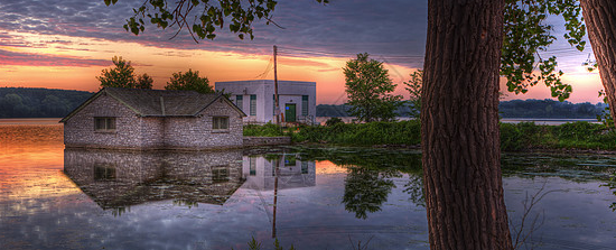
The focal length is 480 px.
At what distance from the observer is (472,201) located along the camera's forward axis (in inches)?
122

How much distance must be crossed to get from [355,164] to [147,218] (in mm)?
13119

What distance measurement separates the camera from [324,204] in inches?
494

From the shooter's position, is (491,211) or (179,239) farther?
(179,239)

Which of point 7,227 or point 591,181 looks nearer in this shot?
point 7,227

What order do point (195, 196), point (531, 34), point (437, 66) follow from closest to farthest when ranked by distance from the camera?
point (437, 66) → point (531, 34) → point (195, 196)

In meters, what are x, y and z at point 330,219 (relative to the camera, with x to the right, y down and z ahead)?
(0.53, 2.13, 10.75)

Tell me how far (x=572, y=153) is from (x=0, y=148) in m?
39.1

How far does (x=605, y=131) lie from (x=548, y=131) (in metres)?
3.38

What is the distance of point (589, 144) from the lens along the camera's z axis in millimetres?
28711

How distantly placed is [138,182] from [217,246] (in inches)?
360

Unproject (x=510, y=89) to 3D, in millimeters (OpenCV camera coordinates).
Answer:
(2638, -467, 6039)

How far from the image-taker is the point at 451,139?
3078mm

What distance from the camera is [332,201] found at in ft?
42.7

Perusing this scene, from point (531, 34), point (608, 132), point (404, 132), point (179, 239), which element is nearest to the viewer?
point (531, 34)

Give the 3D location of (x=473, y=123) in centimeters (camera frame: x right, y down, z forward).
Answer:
(108, -1, 305)

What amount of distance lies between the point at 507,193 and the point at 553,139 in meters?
19.5

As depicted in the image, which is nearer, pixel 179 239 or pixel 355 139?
pixel 179 239

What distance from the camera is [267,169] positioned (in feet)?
66.2

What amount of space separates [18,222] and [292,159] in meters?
14.8

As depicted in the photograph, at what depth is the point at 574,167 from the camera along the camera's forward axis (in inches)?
812

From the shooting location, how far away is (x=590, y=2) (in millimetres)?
3639

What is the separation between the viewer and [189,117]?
101 feet
